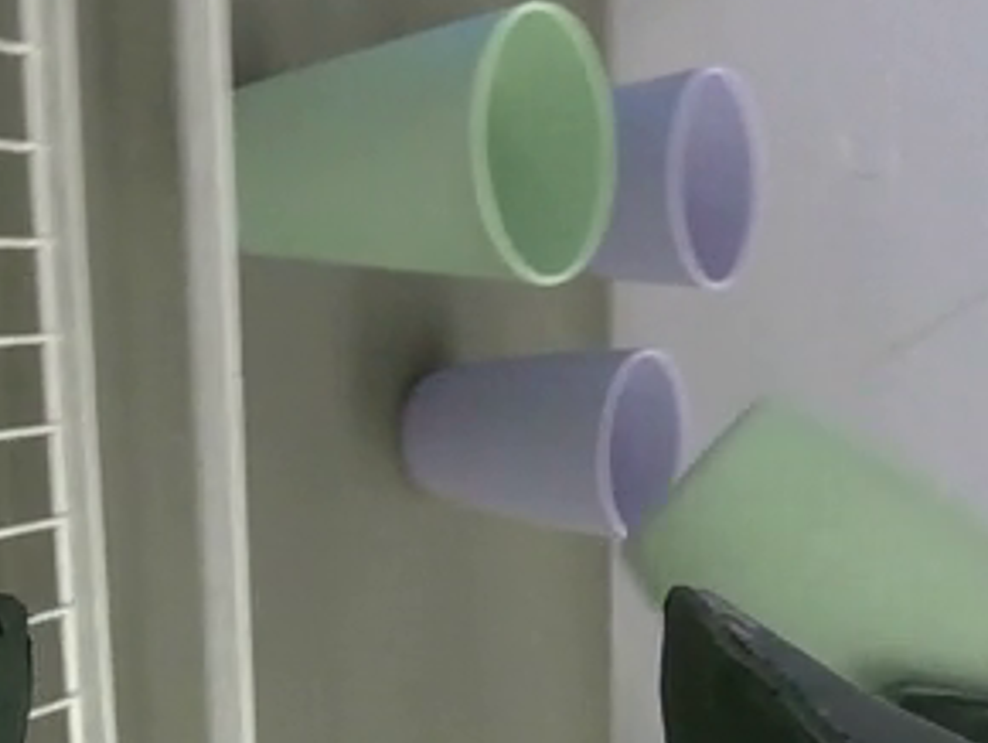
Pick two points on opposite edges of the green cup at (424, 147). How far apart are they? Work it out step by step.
Physical size ≈ 7.5 cm
Edge pixels: (424, 32), (424, 270)
Apparent size = 270 − 32 = 238 px
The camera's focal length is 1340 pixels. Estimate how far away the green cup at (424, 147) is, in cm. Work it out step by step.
Depth = focal length × physical size / apparent size = 1340 × 7.5 / 238 = 42.2 cm
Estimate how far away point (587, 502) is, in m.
0.53
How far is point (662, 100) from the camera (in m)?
0.51
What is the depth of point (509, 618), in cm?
67.1
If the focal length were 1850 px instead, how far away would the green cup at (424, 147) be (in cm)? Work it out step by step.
Depth = focal length × physical size / apparent size = 1850 × 7.5 / 238 = 58.3 cm
